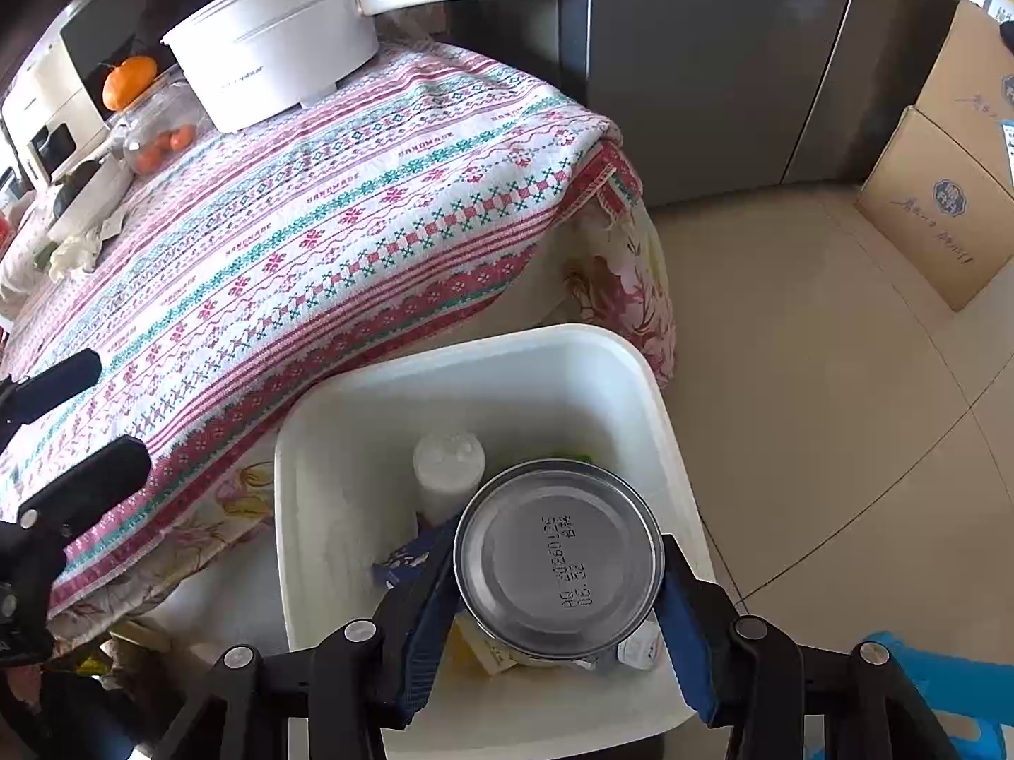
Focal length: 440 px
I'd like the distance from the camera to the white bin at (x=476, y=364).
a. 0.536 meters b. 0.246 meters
b
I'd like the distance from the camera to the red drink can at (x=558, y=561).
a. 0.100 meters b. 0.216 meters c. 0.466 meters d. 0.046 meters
a
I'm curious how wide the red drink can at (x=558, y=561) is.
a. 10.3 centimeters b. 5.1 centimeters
b
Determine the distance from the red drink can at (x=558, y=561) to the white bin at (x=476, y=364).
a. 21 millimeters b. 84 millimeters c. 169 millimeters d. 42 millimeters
c
